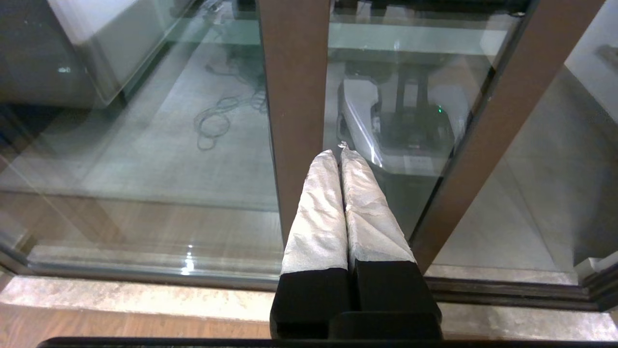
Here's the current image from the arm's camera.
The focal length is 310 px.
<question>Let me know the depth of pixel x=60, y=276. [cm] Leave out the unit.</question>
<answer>76.2</answer>
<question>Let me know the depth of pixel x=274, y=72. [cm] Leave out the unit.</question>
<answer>24.0</answer>
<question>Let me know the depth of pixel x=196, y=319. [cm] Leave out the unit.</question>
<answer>68.9</answer>
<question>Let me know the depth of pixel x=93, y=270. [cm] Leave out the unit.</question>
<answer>75.0</answer>
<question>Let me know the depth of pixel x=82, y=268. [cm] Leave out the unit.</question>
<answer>75.2</answer>
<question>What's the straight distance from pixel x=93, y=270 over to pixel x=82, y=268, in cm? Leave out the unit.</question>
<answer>3.0</answer>
